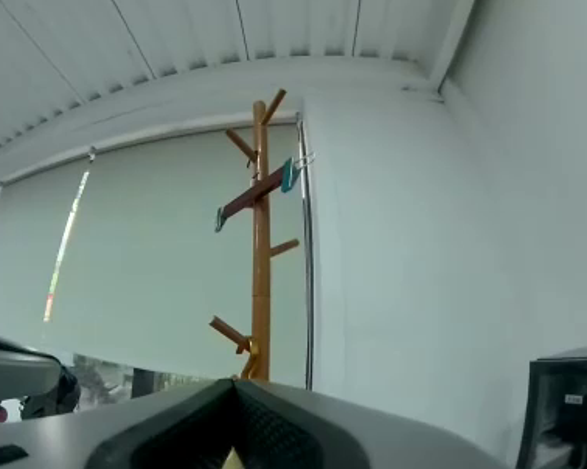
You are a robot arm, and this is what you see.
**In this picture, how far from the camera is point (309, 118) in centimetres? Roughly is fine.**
139

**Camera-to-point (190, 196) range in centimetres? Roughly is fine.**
137

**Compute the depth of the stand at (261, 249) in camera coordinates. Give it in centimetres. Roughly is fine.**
42

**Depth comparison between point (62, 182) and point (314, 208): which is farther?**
point (62, 182)

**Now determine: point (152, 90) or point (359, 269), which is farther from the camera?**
point (152, 90)

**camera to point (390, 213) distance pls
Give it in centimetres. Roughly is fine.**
114

